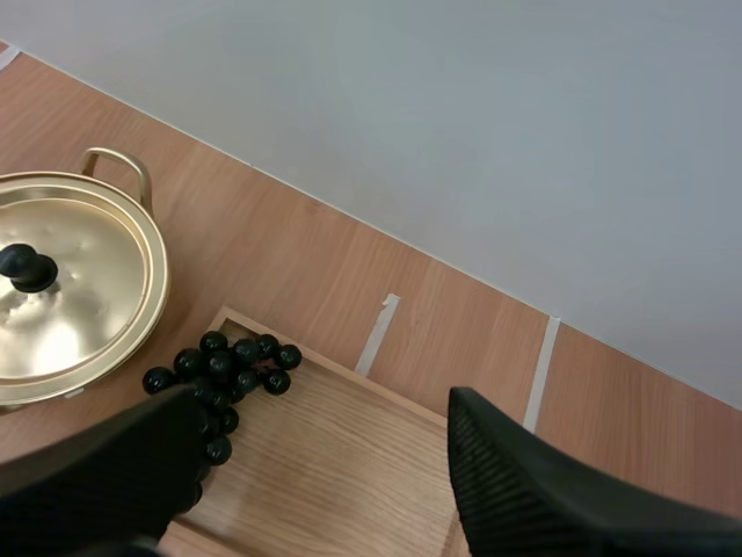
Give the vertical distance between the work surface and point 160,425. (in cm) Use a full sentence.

Measured up from the work surface, point 160,425 is at 28.6 centimetres.

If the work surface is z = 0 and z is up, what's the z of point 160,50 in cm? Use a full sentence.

Measured up from the work surface, point 160,50 is at 9.7 centimetres.

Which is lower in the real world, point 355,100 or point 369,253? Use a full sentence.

Of point 355,100 and point 369,253, point 369,253 is lower.

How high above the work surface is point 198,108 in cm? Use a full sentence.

Relative to the work surface, the height of point 198,108 is 4.7 centimetres.

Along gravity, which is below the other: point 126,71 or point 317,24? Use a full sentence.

Of point 126,71 and point 317,24, point 126,71 is lower.

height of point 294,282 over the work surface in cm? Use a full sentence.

Measured up from the work surface, point 294,282 is at 0.0 centimetres.

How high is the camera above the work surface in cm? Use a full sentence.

The lens's height over the work surface is 39.4 centimetres.

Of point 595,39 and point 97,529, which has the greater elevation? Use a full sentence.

The one that's higher is point 97,529.

